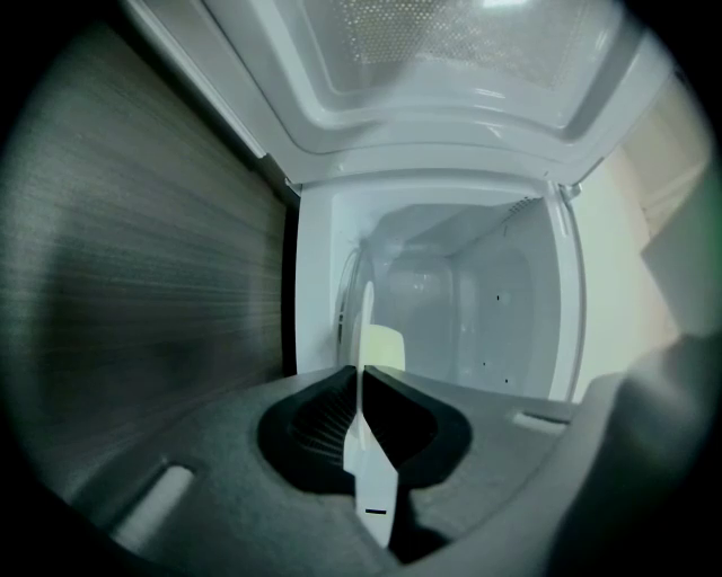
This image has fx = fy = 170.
the surface at x=469, y=296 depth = 30 cm
depth order the surface at x=337, y=335 vs the surface at x=513, y=295 - farther = The surface at x=513, y=295
camera range to the surface at x=325, y=419 = 7 cm
proximity winner the surface at x=280, y=356 vs the surface at x=227, y=216 = The surface at x=227, y=216
range to the surface at x=264, y=215 = 11 cm
straight-line distance the surface at x=337, y=335 to the surface at x=469, y=296 = 29 cm
